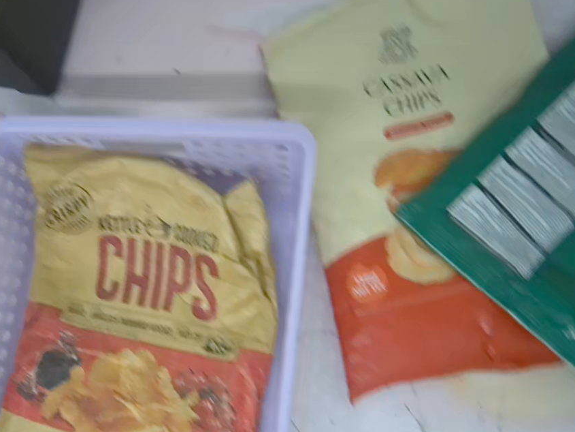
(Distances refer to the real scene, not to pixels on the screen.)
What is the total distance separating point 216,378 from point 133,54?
0.988 feet

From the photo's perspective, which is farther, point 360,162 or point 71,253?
point 360,162

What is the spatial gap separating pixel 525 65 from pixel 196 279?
288mm

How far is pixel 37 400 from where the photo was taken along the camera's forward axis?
31.4 cm

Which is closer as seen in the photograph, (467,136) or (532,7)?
(467,136)

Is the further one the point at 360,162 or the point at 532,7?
the point at 532,7

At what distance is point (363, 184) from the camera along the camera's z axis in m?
0.376

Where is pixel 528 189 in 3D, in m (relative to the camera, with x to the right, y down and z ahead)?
(0.156, -0.013, 0.364)

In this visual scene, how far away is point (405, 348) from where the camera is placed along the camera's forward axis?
13.57 inches

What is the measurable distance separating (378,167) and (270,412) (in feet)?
0.628

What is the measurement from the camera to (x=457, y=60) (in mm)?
413

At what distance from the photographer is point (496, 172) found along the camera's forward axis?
0.366 m

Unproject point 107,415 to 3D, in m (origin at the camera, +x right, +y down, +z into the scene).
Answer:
(-0.135, 0.140, 0.313)

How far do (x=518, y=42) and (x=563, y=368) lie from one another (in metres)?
0.225

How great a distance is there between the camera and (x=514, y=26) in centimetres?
41.6

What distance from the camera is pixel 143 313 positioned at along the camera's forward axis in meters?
0.328

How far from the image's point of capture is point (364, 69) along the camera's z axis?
0.403 metres

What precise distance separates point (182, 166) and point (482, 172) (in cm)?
21.6

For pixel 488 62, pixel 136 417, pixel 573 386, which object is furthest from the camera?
pixel 488 62

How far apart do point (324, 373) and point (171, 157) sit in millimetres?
196

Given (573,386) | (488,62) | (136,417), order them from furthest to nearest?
(488,62), (573,386), (136,417)

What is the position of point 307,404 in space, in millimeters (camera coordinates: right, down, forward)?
(13, 136, 354)

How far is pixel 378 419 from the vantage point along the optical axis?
0.352 meters
